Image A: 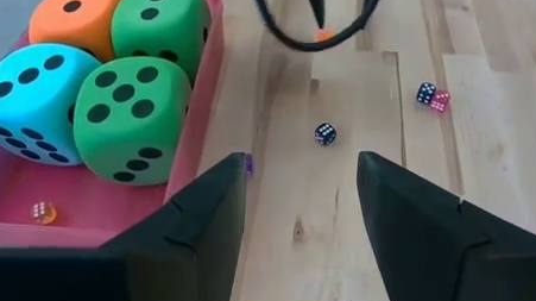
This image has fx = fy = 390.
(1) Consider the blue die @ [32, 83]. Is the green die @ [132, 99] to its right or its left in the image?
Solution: right
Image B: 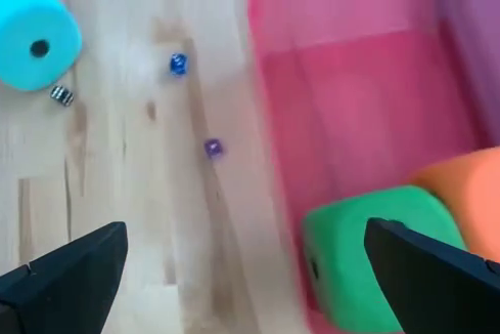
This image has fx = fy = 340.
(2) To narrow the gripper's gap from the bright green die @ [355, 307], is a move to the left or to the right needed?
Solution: right
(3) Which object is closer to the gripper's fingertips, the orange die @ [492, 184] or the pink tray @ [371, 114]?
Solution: orange die
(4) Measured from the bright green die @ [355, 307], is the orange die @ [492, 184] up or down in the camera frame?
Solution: up
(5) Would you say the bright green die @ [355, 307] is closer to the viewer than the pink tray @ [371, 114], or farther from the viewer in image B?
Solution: closer
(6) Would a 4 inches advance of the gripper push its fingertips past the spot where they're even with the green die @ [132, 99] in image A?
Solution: no
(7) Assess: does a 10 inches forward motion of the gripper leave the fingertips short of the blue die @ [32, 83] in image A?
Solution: no
